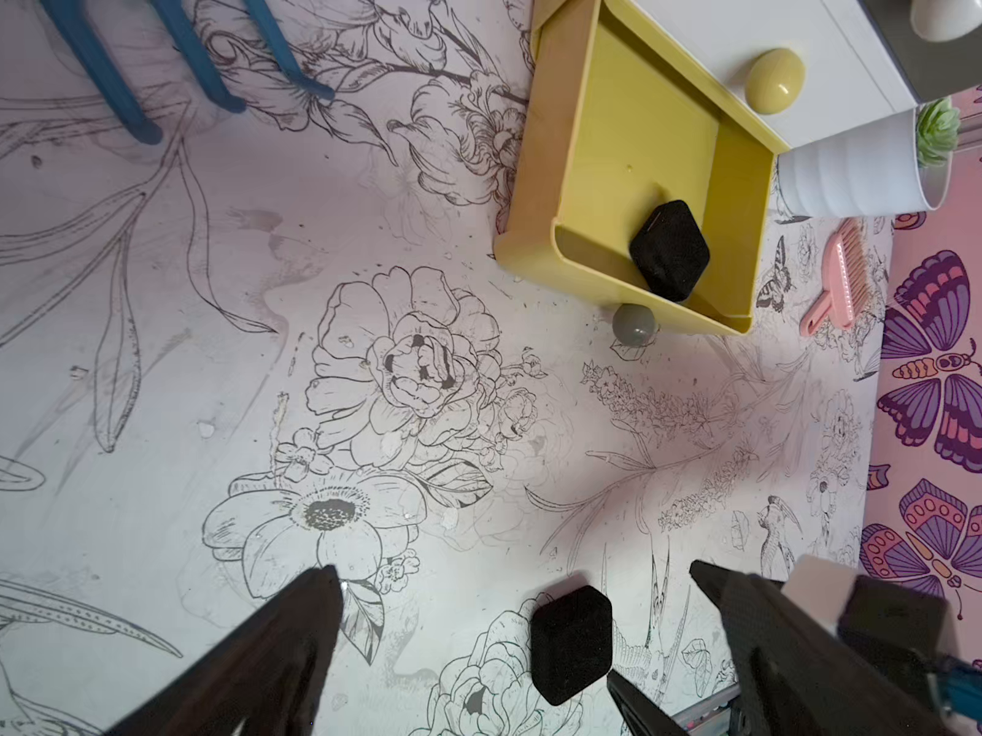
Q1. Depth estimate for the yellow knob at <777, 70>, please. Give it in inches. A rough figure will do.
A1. 9 in

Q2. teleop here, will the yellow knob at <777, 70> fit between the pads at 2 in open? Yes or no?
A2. Yes

